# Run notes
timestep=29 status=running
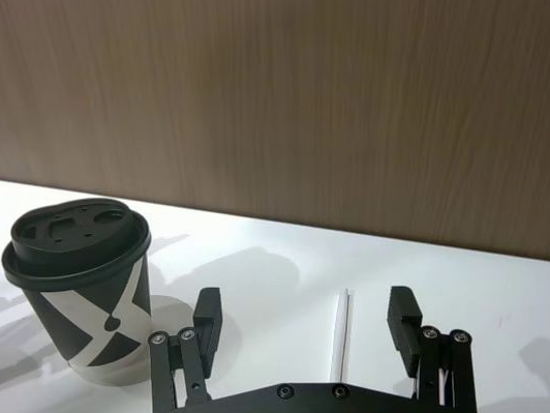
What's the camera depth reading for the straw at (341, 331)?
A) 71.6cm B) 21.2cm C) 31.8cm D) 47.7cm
C)
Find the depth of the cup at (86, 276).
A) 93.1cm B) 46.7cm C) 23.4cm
C)
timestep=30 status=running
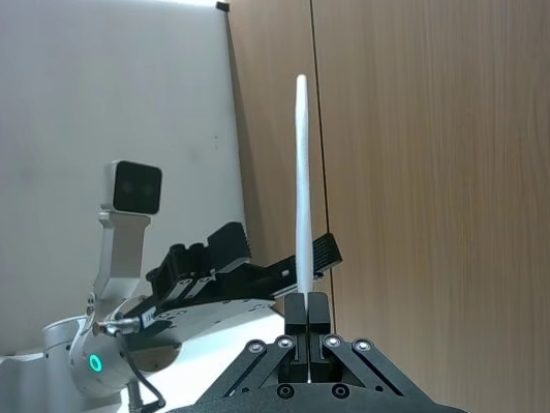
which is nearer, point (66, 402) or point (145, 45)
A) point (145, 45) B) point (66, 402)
B)
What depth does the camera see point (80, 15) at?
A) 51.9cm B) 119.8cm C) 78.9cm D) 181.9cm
C)
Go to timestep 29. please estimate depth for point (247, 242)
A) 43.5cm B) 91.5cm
A)
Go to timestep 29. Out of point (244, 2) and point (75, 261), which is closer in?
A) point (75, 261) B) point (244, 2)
A)
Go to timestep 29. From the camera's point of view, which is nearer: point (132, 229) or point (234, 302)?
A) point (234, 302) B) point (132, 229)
B)
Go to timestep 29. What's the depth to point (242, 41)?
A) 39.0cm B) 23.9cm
A)
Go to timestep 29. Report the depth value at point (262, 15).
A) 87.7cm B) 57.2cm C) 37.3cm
C)
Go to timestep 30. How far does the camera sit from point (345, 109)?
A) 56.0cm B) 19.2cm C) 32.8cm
A)
